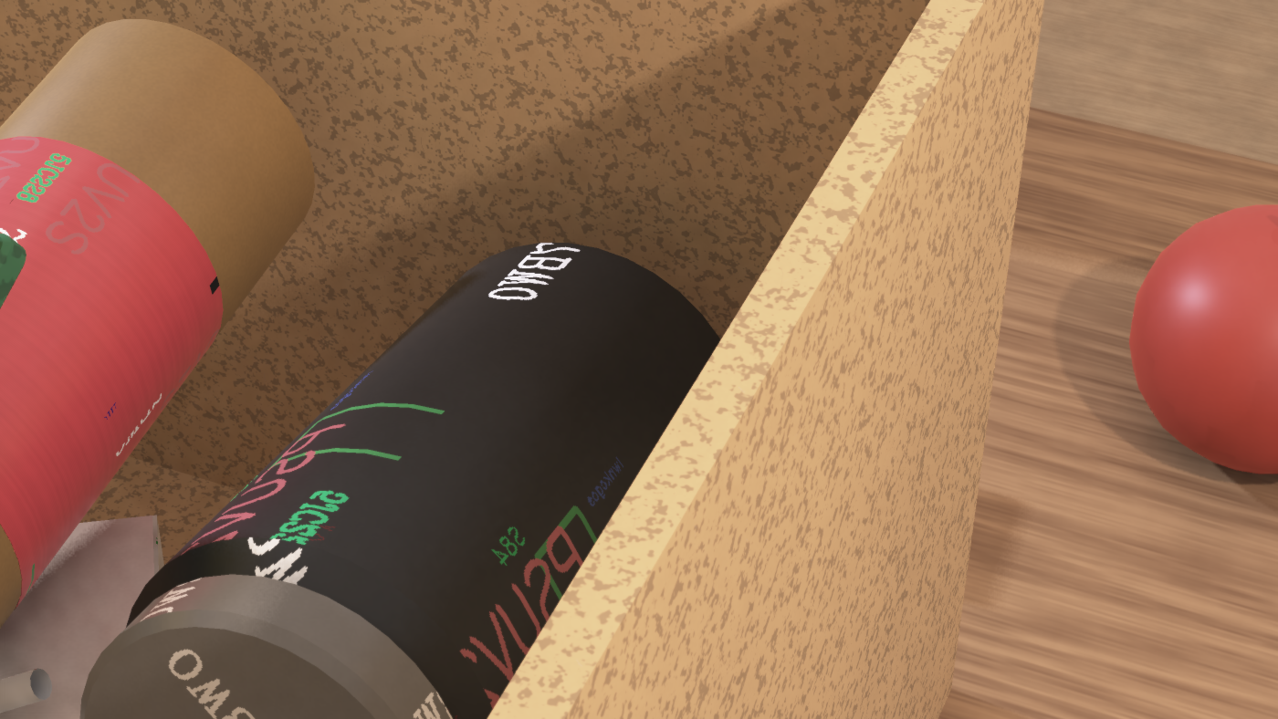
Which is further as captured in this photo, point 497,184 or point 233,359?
point 233,359

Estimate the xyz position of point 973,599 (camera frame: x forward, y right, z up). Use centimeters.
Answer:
(62.9, 8.3, -6.0)

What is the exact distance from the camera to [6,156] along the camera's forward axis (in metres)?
0.49

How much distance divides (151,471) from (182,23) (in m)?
0.14

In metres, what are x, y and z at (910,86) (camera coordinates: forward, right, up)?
(0.410, 0.044, 0.044)

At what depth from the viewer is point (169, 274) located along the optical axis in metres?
0.49

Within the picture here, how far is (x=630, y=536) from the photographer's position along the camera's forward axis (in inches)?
12.89

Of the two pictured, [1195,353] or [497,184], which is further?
[1195,353]

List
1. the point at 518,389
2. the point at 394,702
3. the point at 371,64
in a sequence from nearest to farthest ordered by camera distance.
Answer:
the point at 394,702 < the point at 518,389 < the point at 371,64

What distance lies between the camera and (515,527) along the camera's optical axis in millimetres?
434

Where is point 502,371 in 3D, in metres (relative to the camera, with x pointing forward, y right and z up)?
(0.465, -0.025, -0.002)

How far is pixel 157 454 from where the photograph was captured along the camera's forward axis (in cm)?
65.7

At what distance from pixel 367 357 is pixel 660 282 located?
0.394 feet

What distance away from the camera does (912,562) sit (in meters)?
0.51

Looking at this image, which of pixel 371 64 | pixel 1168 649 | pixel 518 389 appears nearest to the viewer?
pixel 518 389

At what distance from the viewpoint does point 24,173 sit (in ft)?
1.58

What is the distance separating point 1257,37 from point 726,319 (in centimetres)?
203.6

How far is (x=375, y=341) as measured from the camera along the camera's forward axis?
0.60m

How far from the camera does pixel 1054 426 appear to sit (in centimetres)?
68.1

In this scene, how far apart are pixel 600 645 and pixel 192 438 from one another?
35.3 centimetres

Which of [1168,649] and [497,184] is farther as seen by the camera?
[1168,649]

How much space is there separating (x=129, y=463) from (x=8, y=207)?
0.19m

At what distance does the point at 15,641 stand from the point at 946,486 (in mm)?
189
